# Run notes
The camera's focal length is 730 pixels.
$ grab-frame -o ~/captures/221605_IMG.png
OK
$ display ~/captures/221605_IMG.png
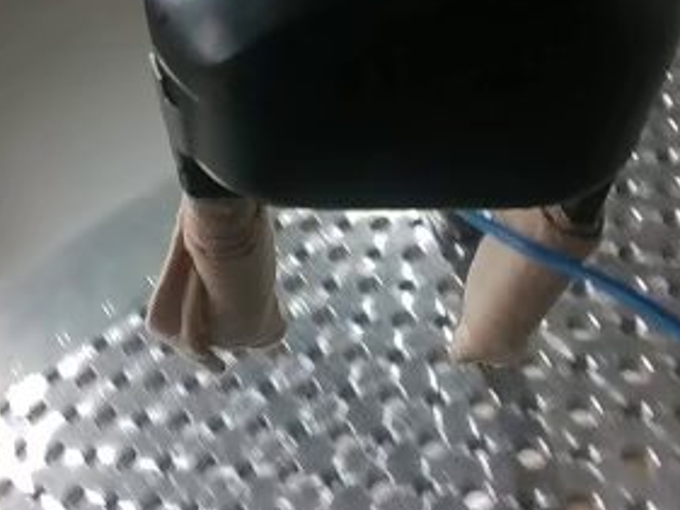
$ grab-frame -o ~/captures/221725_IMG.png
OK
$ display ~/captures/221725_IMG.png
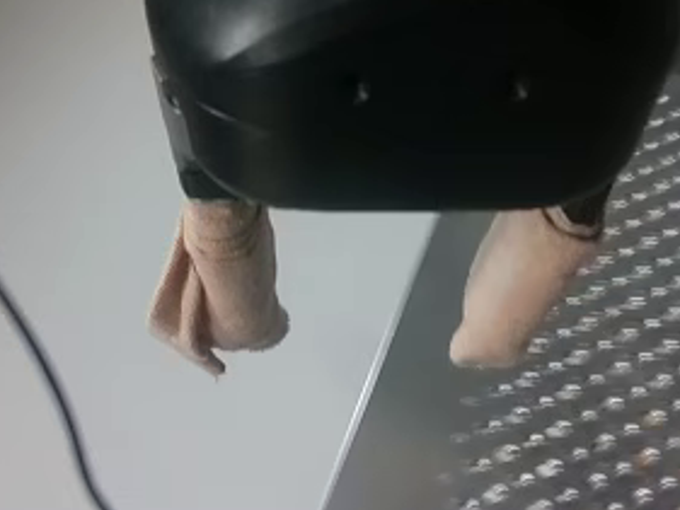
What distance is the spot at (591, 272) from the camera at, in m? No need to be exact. 0.40 metres
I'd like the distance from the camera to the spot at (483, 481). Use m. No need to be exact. 0.34 metres
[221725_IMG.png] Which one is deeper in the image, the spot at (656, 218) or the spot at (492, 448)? the spot at (656, 218)
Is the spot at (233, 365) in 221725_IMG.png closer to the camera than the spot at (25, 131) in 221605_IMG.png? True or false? true
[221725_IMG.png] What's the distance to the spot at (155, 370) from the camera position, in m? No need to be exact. 0.38 metres
